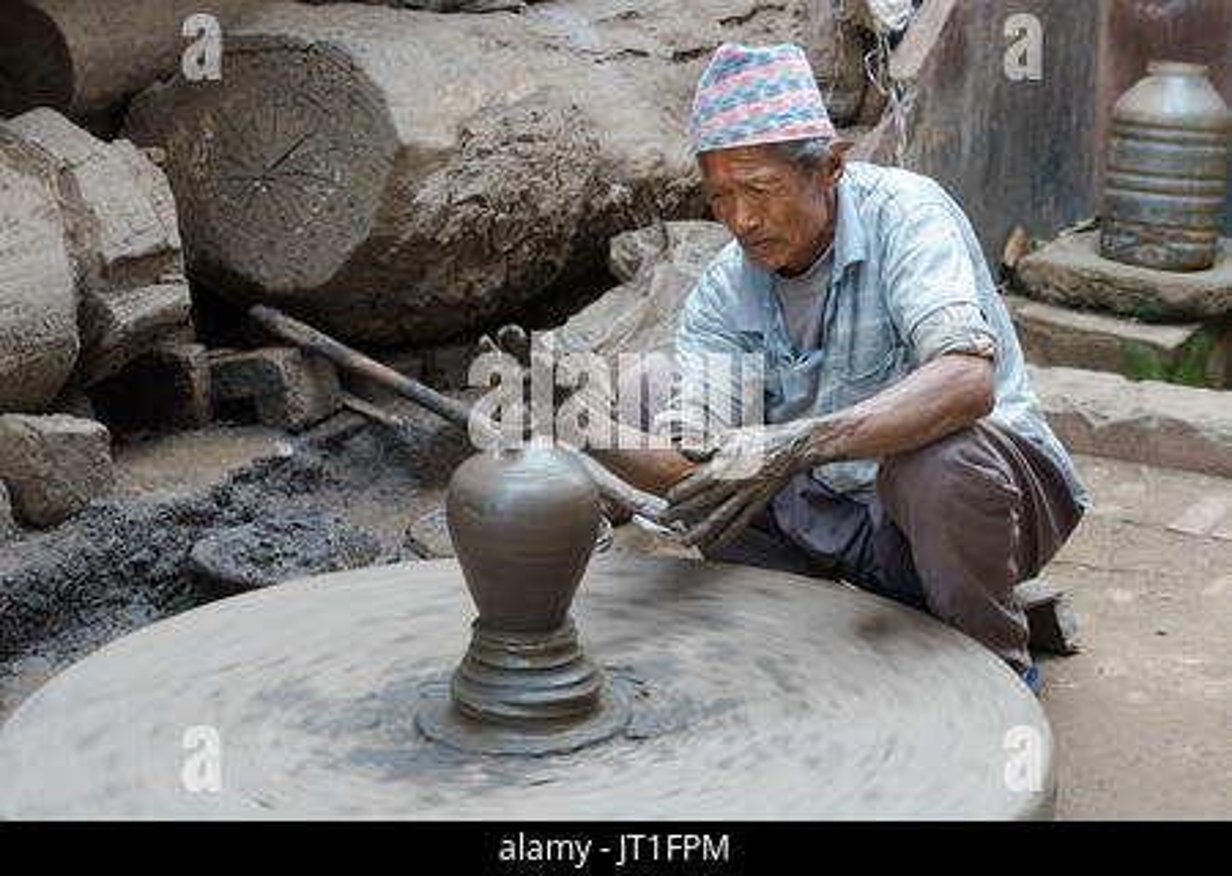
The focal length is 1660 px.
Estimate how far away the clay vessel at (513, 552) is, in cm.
248.8
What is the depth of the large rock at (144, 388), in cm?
446.9
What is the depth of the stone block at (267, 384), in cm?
457.4
